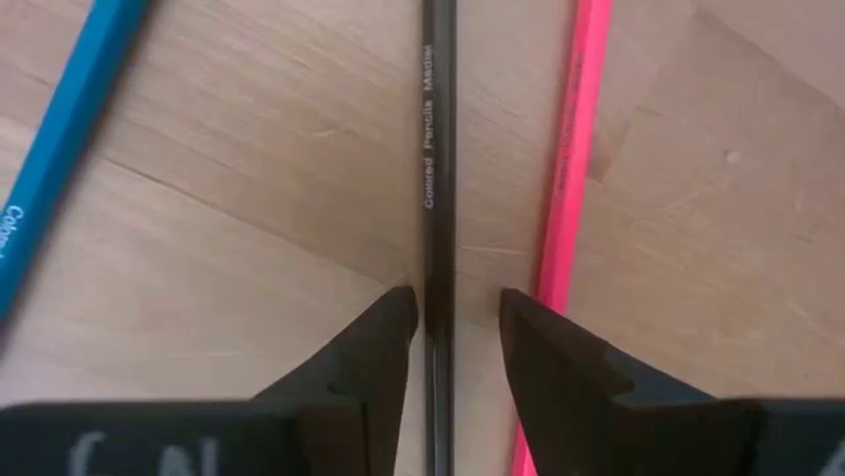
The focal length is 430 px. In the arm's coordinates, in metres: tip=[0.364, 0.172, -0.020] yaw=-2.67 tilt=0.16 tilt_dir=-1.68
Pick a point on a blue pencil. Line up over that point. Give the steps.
Blue pencil: at (60, 146)
Spot straight below the gripper: (464, 312)
Gap right in the picture ≈ -0.082 m
Gap up in the picture ≈ 0.042 m
Picture right, in the arm's axes = (cos(yaw), sin(yaw)) = (cos(-2.67), sin(-2.67)) = (-0.891, -0.454)
Picture up, in the arm's axes = (-sin(yaw), cos(yaw)) = (0.454, -0.891)
Move = gap right × picture right + gap up × picture up = -0.082 × (-0.891, -0.454) + 0.042 × (0.454, -0.891) = (0.092, 0.000) m
Goal = tip + move = (0.364, 0.172) + (0.092, 0.000) = (0.456, 0.172) m
Length of the move = √(0.092² + 0.000²) = 0.092 m
Lined up already (within 0.02 m)? 0.092 ≥ 0.02, so no
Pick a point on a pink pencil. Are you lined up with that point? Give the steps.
Pink pencil: at (578, 158)
Spot straight below the gripper: (464, 312)
Gap right in the picture ≈ 0.024 m
Gap up in the picture ≈ 0.039 m
Picture right, in the arm's axes = (cos(yaw), sin(yaw)) = (cos(-2.67), sin(-2.67)) = (-0.891, -0.454)
Picture up, in the arm's axes = (-sin(yaw), cos(yaw)) = (0.454, -0.891)
Move = gap right × picture right + gap up × picture up = 0.024 × (-0.891, -0.454) + 0.039 × (0.454, -0.891) = (-0.004, -0.046) m
Goal = tip + move = (0.364, 0.172) + (-0.004, -0.046) = (0.360, 0.126) m
Length of the move = √((-0.004)² + (-0.046)²) = 0.046 m
Lined up (within 0.02 m)? 0.046 ≥ 0.02, so no
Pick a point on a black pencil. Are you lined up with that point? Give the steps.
Black pencil: at (439, 146)
Spot straight below the gripper: (464, 312)
Gap right in the picture ≈ -0.008 m
Gap up in the picture ≈ 0.041 m
Picture right, in the arm's axes = (cos(yaw), sin(yaw)) = (cos(-2.67), sin(-2.67)) = (-0.891, -0.454)
Picture up, in the arm's axes = (-sin(yaw), cos(yaw)) = (0.454, -0.891)
Move = gap right × picture right + gap up × picture up = -0.008 × (-0.891, -0.454) + 0.041 × (0.454, -0.891) = (0.026, -0.033) m
Goal = tip + move = (0.364, 0.172) + (0.026, -0.033) = (0.390, 0.139) m
Length of the move = √(0.026² + (-0.033)²) = 0.042 m
Lined up (within 0.02 m)? 0.042 ≥ 0.02, so no
